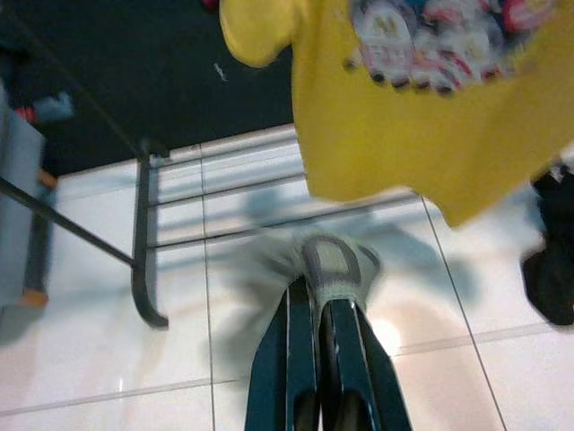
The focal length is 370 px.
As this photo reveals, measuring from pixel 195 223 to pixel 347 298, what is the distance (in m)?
0.903

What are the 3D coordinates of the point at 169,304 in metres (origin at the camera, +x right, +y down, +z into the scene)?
(-0.283, 0.211, 0.870)

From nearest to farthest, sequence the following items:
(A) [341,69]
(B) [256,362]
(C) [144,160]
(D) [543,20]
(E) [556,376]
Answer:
(B) [256,362] → (D) [543,20] → (A) [341,69] → (E) [556,376] → (C) [144,160]

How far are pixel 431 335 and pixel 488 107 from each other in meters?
0.513

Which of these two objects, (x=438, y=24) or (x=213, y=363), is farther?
(x=213, y=363)

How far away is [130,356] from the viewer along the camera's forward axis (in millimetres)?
835

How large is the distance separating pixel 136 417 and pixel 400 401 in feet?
2.897

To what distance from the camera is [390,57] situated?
404 mm

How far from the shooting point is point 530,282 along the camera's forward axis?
2.545ft

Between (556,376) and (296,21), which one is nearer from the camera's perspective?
(296,21)

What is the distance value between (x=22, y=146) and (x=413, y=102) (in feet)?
2.999

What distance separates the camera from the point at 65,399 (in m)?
0.816

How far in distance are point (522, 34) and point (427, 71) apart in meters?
0.092

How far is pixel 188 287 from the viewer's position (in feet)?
2.893

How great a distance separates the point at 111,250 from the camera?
2.298ft

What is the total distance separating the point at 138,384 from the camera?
80.6cm

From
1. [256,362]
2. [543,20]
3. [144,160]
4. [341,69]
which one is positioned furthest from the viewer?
[144,160]

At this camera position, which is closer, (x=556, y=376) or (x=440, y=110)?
(x=440, y=110)

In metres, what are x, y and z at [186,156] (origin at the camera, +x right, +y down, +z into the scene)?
(-0.293, -0.172, 1.051)

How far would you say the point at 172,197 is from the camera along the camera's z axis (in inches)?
39.40

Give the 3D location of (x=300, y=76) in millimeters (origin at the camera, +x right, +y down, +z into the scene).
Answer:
(17, -177, 461)

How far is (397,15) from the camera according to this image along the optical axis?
35.8 centimetres

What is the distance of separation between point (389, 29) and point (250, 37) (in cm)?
15.6
